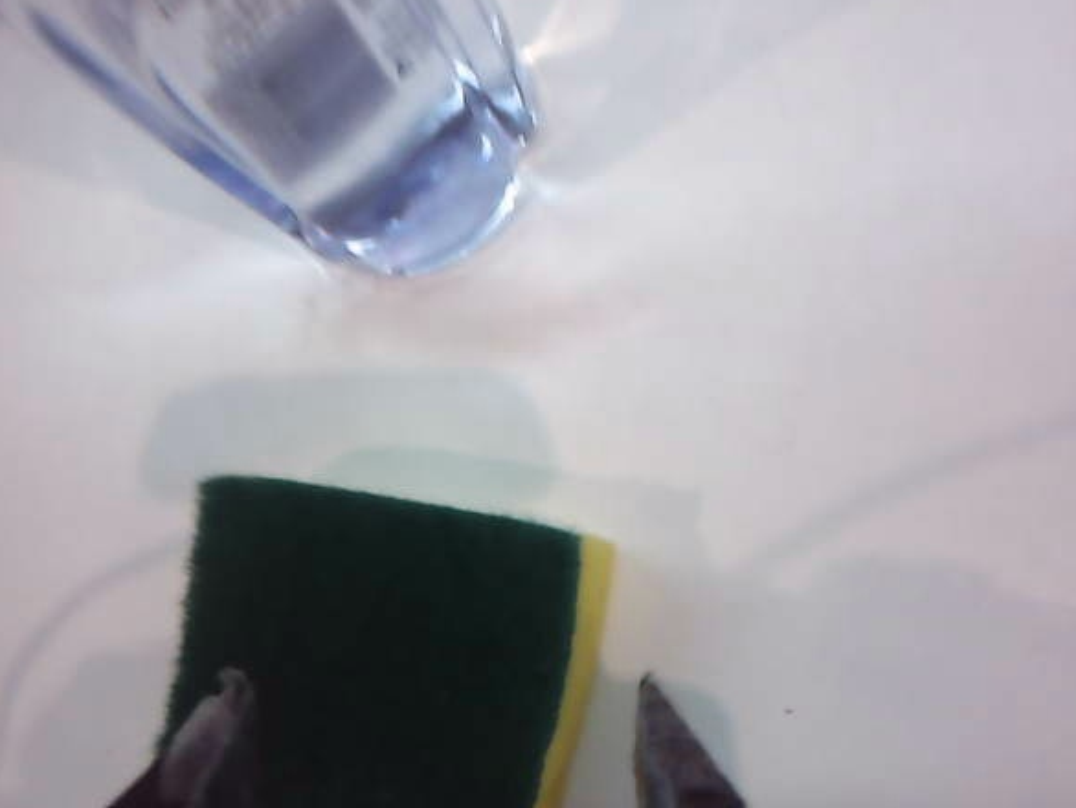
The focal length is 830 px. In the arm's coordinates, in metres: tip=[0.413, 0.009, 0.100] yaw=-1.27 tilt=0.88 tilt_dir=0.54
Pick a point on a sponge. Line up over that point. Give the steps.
Sponge: pixel (414, 641)
Spot straight below the gripper: (531, 674)
Gap right in the image ≈ -0.018 m
Gap up in the image ≈ 0.005 m
Image right, in the arm's axes = (cos(yaw), sin(yaw)) = (cos(-1.27), sin(-1.27)) = (0.296, -0.955)
Image up, in the arm's axes = (-sin(yaw), cos(yaw)) = (0.955, 0.296)
Move = gap right * image right + gap up * image up = -0.018 * (0.296, -0.955) + 0.005 * (0.955, 0.296) = (-0.001, 0.019) m
New position = tip + move = (0.413, 0.009) + (-0.001, 0.019) = (0.412, 0.028) m
Distance to move = sqrt((-0.001)^2 + 0.019^2) = 0.019 m
Lined up before the move (within 0.02 m)? 0.019 < 0.02, so yes
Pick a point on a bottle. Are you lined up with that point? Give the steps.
Bottle: pixel (327, 68)
Spot straight below the gripper: (531, 674)
Gap right in the image ≈ -0.019 m
Gap up in the image ≈ 0.080 m
Image right, in the arm's axes = (cos(yaw), sin(yaw)) = (cos(-1.27), sin(-1.27)) = (0.296, -0.955)
Image up, in the arm's axes = (-sin(yaw), cos(yaw)) = (0.955, 0.296)
Move = gap right * image right + gap up * image up = -0.019 * (0.296, -0.955) + 0.080 * (0.955, 0.296) = (0.071, 0.042) m
New position = tip + move = (0.413, 0.009) + (0.071, 0.042) = (0.484, 0.051) m
Distance to move = sqrt(0.071^2 + 0.042^2) = 0.082 m
Lined up (within 0.02 m)? 0.082 >= 0.02, so no
